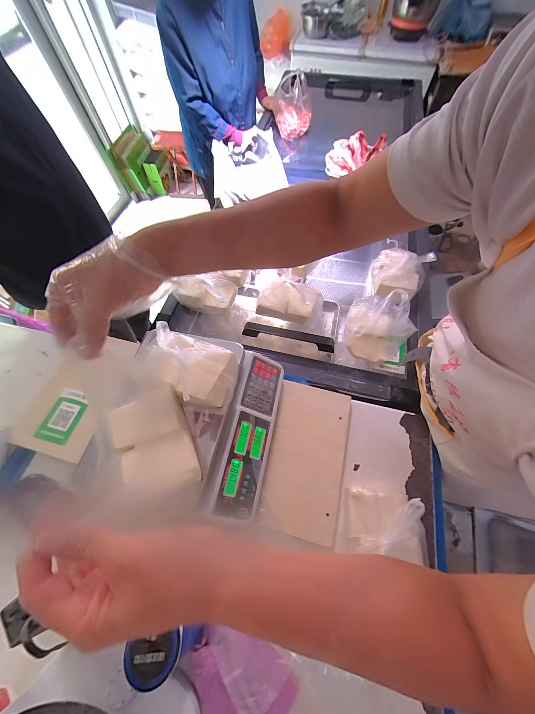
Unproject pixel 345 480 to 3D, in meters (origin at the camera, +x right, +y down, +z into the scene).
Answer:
(0.160, 0.254, 0.521)

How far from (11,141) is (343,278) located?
120.8 centimetres

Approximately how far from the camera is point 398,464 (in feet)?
1.776

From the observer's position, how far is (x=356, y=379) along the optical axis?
2.226 ft

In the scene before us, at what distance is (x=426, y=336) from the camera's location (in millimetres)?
562

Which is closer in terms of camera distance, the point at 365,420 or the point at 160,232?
the point at 160,232

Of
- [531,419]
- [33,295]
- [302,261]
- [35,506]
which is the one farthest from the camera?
[33,295]

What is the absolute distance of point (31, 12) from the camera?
4.761ft

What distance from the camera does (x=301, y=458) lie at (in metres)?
0.527

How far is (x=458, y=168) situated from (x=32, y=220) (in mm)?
907

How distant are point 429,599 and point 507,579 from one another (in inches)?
2.71

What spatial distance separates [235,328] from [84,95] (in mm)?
2305

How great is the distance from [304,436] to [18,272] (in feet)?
2.989

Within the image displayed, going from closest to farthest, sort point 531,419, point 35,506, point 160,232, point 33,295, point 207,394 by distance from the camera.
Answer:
point 531,419 → point 160,232 → point 207,394 → point 35,506 → point 33,295

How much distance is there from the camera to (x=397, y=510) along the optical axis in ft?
1.528

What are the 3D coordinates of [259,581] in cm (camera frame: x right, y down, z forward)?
(-0.7, 17.6, 19.8)

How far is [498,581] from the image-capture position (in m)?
0.229

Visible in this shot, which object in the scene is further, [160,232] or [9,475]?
[9,475]

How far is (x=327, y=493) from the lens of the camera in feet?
1.648

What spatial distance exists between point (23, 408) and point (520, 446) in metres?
0.925

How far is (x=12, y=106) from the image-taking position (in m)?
0.566

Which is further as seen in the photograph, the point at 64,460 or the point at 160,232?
the point at 64,460

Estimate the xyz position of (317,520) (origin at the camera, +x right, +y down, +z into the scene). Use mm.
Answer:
(96, 312, 483)
